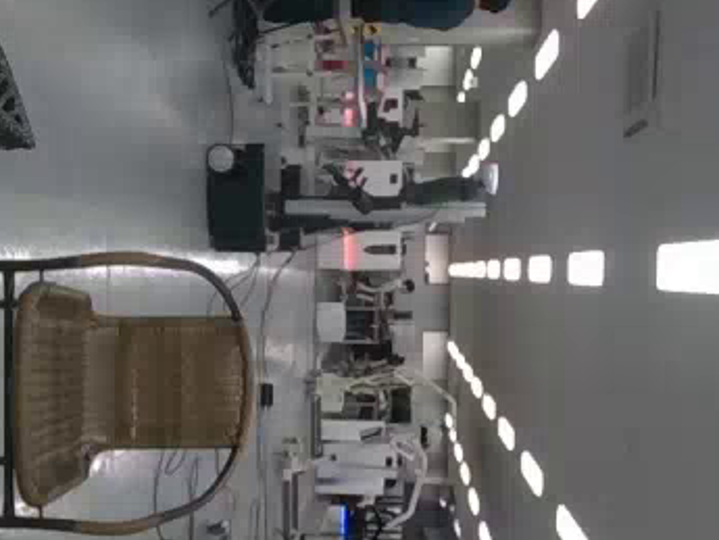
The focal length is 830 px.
how far away is pixel (96, 528) from pixel (67, 180)
(A) 10 feet
(B) 5 feet
(C) 19 feet
(D) 37 feet
Answer: B
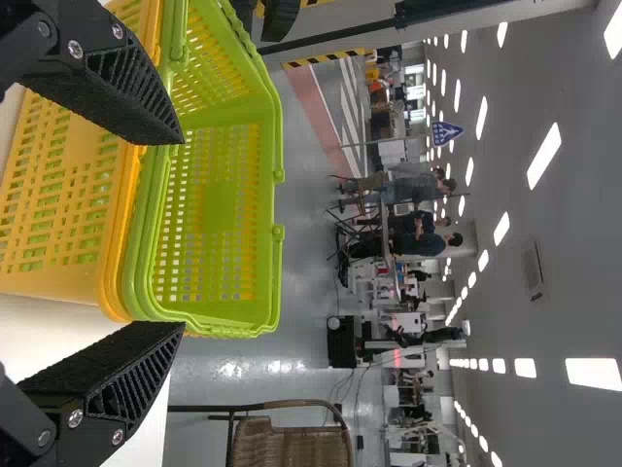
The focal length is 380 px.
how far away is pixel (405, 18) from pixel (578, 268)
(A) 10 feet
(B) 21 feet
Answer: A
